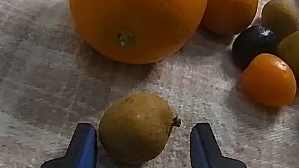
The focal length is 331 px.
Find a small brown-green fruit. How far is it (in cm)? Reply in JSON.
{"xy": [136, 136], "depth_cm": 10.9}
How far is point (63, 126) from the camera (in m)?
0.128
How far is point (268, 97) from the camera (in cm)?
14.7
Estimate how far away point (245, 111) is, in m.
0.152
